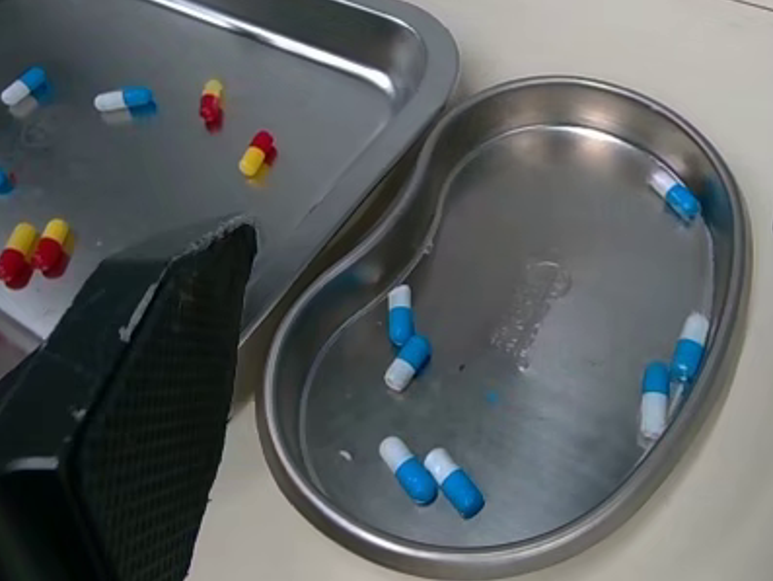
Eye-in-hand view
Estimate the tray at (553, 275)'s real width, not how big it looks in the image.
Answer: 11.0 centimetres
How far away does the blue-white capsule at (415, 353) sit from the point where this was shot?
Answer: 22.5 centimetres
